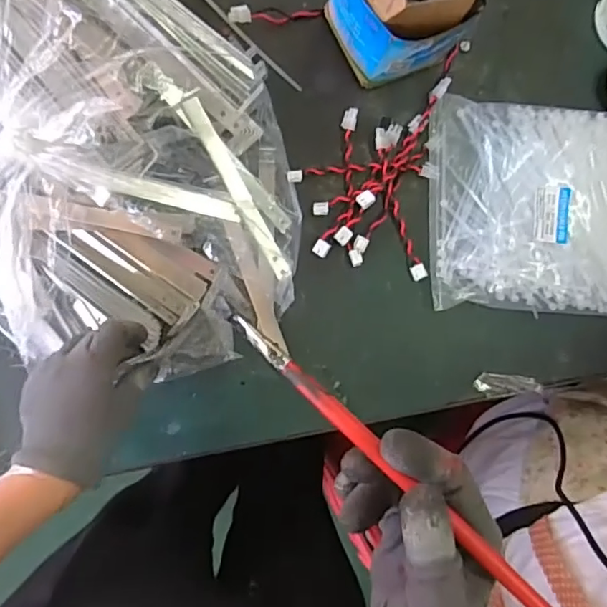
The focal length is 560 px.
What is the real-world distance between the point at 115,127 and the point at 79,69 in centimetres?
4.9

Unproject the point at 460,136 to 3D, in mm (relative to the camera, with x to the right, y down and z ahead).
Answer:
(156, -166, 538)

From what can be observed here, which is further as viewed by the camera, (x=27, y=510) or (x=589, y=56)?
(x=589, y=56)

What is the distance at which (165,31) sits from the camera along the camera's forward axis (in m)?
0.462

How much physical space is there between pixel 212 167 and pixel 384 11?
0.193 metres

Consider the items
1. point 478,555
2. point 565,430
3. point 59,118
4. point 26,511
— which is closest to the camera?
point 478,555

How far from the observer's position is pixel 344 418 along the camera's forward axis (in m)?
0.295

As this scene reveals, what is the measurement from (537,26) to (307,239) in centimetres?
33.3

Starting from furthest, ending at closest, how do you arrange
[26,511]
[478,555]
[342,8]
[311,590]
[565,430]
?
1. [565,430]
2. [311,590]
3. [342,8]
4. [26,511]
5. [478,555]

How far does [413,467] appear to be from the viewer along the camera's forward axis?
0.268 m

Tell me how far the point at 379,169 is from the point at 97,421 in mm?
327

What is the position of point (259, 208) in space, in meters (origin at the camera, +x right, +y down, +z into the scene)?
(-0.040, -0.089, 0.520)

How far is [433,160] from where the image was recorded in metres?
0.537

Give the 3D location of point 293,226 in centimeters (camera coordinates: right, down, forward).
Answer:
(-0.9, -7.3, 52.8)

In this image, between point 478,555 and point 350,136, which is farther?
point 350,136

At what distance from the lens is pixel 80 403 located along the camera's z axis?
0.418 meters

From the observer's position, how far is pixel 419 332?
1.822 ft

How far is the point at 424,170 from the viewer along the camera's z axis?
53.7 centimetres

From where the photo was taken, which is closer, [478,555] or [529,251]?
[478,555]

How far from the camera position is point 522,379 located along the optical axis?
1.816ft

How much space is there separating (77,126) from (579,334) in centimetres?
49.7

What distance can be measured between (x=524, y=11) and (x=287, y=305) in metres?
0.395

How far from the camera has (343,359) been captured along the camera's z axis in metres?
0.549
